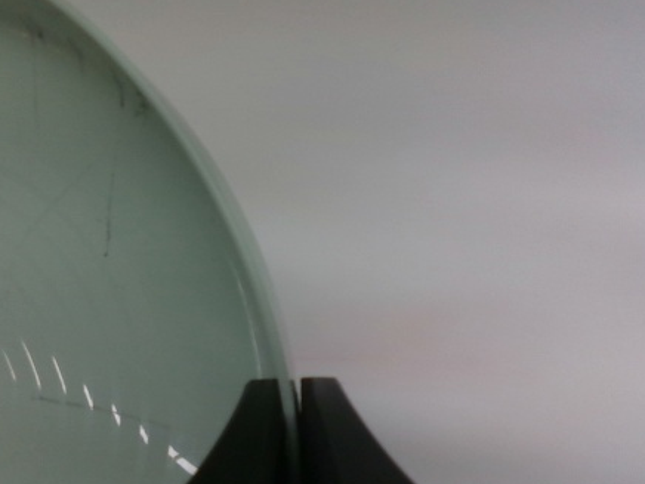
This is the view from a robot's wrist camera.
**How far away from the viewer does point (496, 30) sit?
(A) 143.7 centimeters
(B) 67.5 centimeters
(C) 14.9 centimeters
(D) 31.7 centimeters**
D

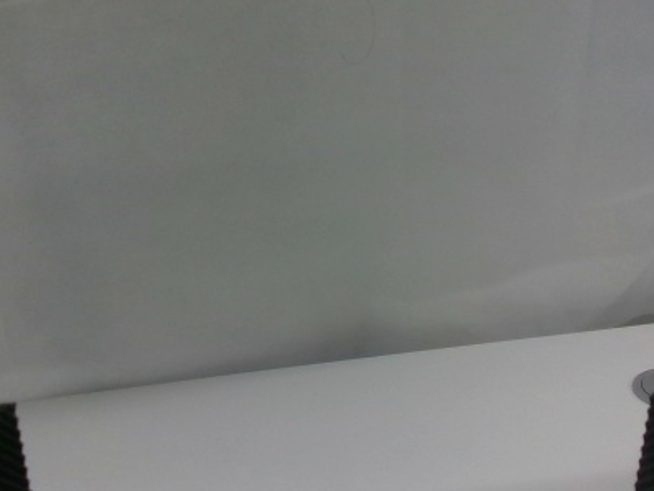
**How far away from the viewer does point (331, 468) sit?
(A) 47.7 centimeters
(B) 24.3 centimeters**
A

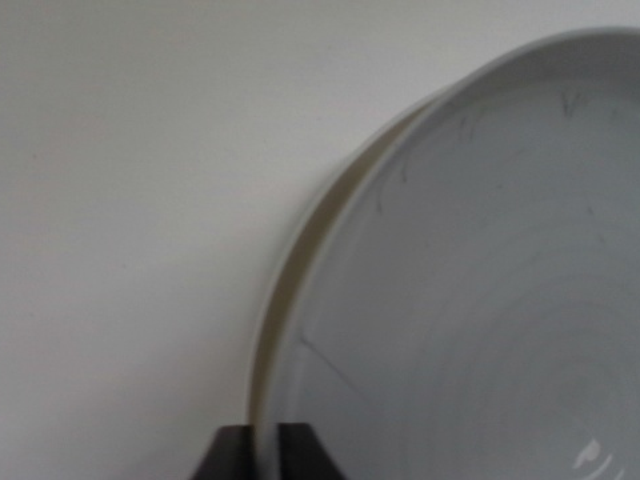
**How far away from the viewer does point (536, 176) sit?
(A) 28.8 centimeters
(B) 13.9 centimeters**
B

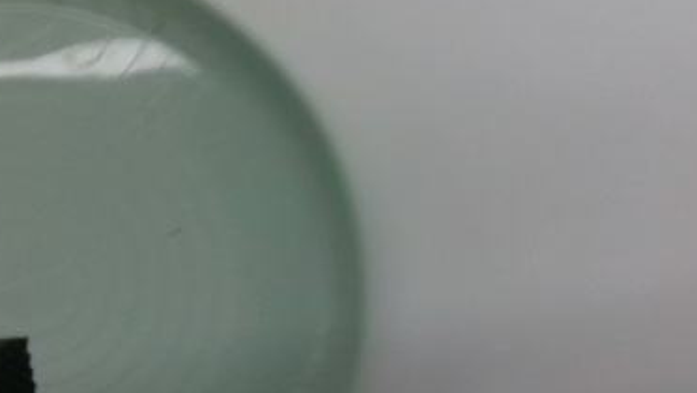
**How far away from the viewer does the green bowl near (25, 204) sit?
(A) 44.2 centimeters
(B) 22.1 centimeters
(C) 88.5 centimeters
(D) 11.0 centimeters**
B

